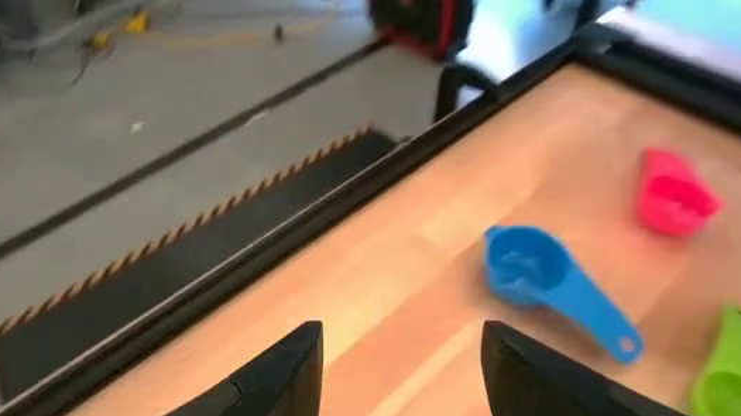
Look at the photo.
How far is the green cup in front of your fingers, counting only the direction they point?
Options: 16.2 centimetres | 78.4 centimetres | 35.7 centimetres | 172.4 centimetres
16.2 centimetres

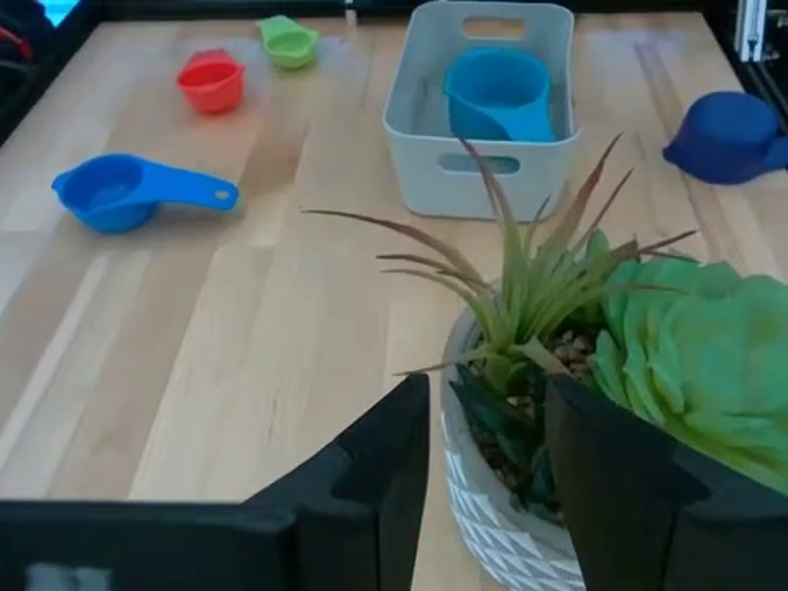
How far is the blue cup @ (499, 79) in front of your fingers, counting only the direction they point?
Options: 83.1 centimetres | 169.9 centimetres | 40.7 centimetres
40.7 centimetres

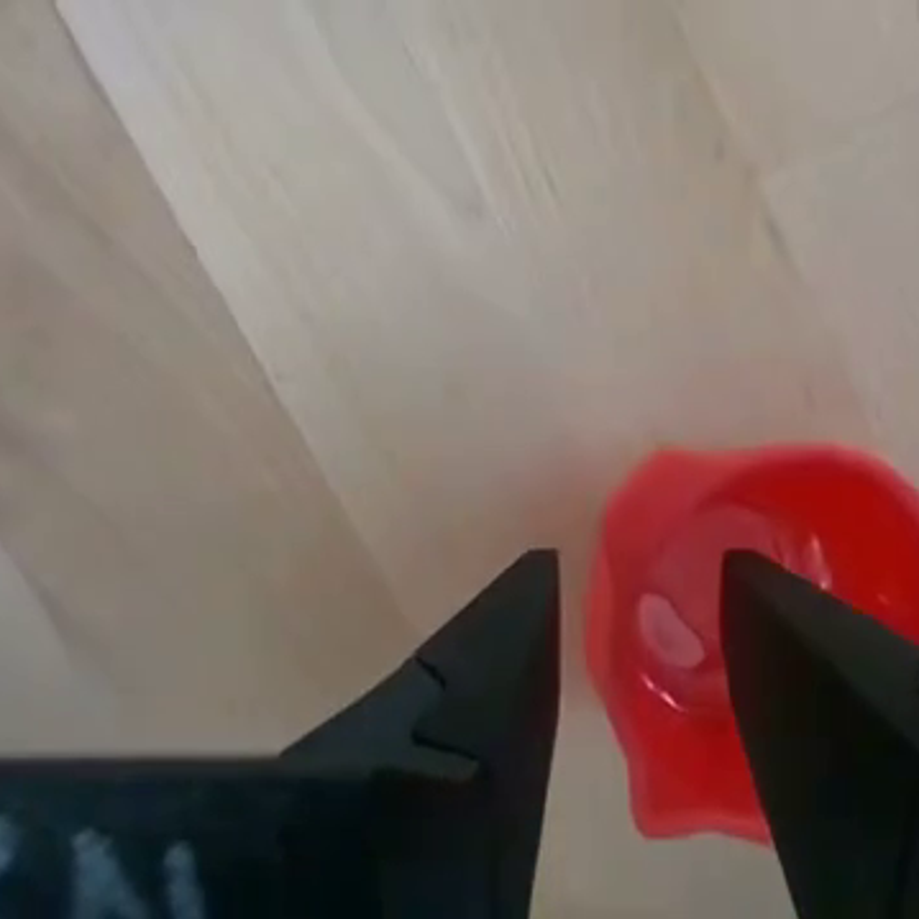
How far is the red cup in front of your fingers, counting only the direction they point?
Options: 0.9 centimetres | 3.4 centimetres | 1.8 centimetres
3.4 centimetres

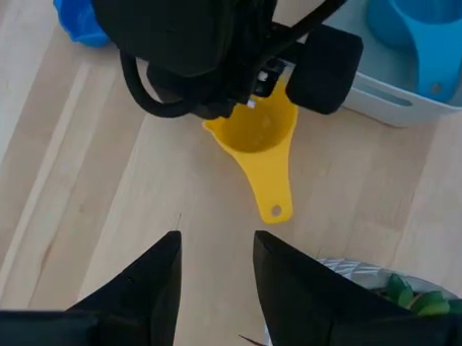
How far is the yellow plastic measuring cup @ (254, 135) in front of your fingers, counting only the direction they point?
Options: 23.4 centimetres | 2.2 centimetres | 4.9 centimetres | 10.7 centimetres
23.4 centimetres

